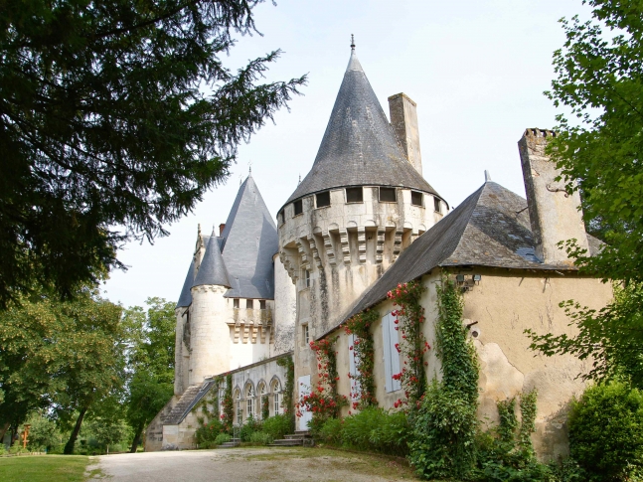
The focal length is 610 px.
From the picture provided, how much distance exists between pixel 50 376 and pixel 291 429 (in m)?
11.5

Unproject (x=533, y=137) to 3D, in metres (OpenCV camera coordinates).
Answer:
(4.52, -2.21, 12.92)

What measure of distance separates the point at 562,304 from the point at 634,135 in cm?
262

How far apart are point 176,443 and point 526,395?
755 inches

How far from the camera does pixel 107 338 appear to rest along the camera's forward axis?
26822 mm

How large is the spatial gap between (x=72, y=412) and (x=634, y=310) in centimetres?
2619

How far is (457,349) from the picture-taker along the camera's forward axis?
10.8 meters

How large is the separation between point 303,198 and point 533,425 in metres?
10.5

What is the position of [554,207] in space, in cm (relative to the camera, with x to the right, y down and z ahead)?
(478, -69, 1242)

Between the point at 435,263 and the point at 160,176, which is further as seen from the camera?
the point at 435,263

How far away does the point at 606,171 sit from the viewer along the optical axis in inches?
283

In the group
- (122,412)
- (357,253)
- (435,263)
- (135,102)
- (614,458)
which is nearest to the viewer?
(135,102)

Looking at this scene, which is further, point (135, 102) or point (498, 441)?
point (498, 441)

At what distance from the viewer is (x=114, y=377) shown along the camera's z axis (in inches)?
1038

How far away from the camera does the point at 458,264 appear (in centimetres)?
1107

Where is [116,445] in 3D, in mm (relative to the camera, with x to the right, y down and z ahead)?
(-17171, 17185, 51460)

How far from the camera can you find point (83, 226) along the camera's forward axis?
21.2 ft

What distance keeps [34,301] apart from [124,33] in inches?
155

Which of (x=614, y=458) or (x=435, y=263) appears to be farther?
(x=435, y=263)

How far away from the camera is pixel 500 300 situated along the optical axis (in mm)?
11244

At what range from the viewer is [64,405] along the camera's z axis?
26.4 meters

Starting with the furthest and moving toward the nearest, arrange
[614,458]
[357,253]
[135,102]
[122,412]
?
1. [122,412]
2. [357,253]
3. [614,458]
4. [135,102]

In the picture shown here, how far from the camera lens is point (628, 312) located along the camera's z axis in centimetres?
803
